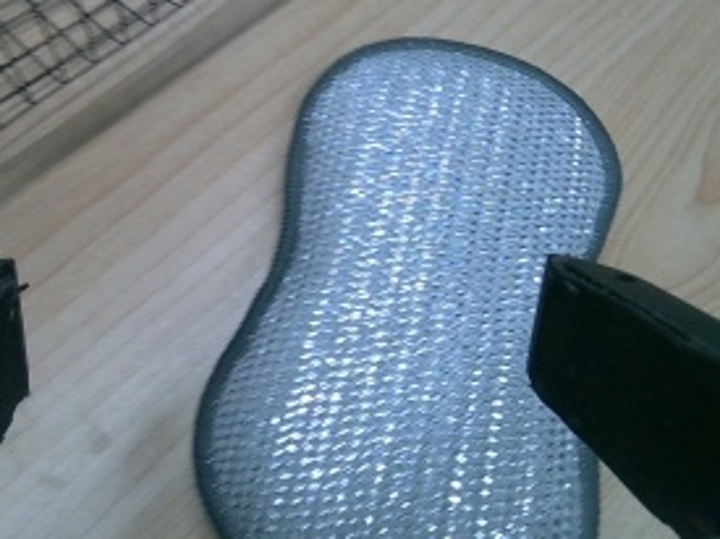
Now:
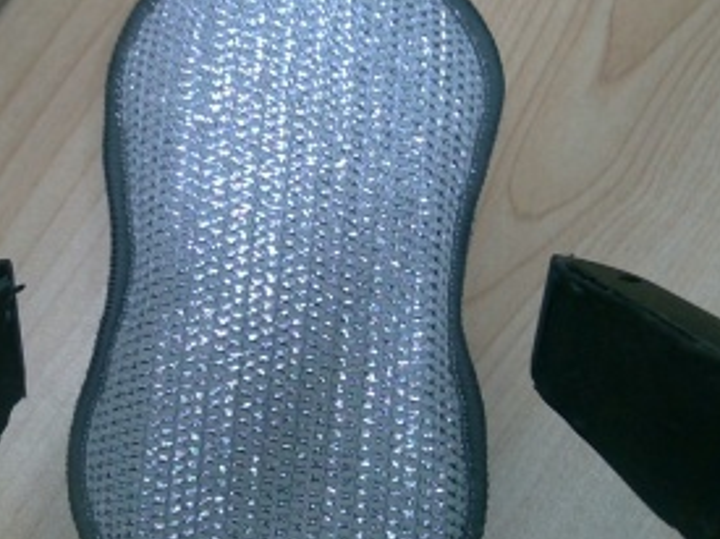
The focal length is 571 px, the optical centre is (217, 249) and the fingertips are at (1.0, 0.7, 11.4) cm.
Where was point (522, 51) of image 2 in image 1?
[632, 165]
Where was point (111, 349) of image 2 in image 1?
[265, 313]
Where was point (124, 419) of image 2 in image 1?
[268, 374]
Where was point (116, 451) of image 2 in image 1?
[254, 400]
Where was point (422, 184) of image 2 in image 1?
[555, 234]
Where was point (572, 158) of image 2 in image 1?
[673, 254]
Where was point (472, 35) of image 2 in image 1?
[598, 141]
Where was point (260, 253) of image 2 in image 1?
[415, 255]
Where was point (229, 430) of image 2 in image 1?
[368, 397]
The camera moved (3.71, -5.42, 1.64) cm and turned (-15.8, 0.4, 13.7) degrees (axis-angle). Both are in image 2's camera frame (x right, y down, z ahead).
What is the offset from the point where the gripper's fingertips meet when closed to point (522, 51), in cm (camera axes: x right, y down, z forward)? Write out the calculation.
Match in image 1: (632, 165)
Lens distortion: small
Without the rotation = (632, 165) rotated by (15.8, -0.4, -13.7) degrees = (617, -115)
Disparity in y = -115 − 51 = -166 px
Pixels from centre = -115 − 249 = -364 px
Depth = (focal length × move down − pixels from centre × move ahead) ÷ disparity = (571 × (-5.42) − (-364) × 1.64) ÷ (-166) = (-3094.82 − (-596.96)) ÷ (-166) = -2497.86 ÷ (-166) = 15.0 cm
Right of the camera = (x − centre x) × depth ÷ focal length = (522 − 217) × 15.0 ÷ 571 = 8.0 cm
Down from the camera = (y − centre y) × depth ÷ focal length = (51 − 249) × 15.0 ÷ 571 = -5.2 cm
From the fingertips = (right, down, depth) − fingertips = (8.0, -5.2, 15.0) − (1.0, 0.7, 11.4) = (7.0, -5.9, 3.6) cm
Between the fingers? no
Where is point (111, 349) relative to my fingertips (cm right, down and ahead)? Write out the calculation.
Match in image 1: (265, 313)
Lens distortion: small
Without the rotation = (265, 313) rotated by (15.8, -0.4, -13.7) degrees = (256, 143)
Disparity in y = 143 − 349 = -206 px
Pixels from centre = 143 − 249 = -106 px
Depth = (focal length × move down − pixels from centre × move ahead) ÷ disparity = (571 × (-5.42) − (-106) × 1.64) ÷ (-206) = (-3094.82 − (-173.84)) ÷ (-206) = -2920.98 ÷ (-206) = 14.2 cm
Right of the camera = (x − centre x) × depth ÷ focal length = (111 − 217) × 14.2 ÷ 571 = -2.6 cm
Down from the camera = (y − centre y) × depth ÷ focal length = (349 − 249) × 14.2 ÷ 571 = 2.5 cm
From the fingertips = (right, down, depth) − fingertips = (-2.6, 2.5, 14.2) − (1.0, 0.7, 11.4) = (-3.6, 1.8, 2.8) cm
Between the fingers? no
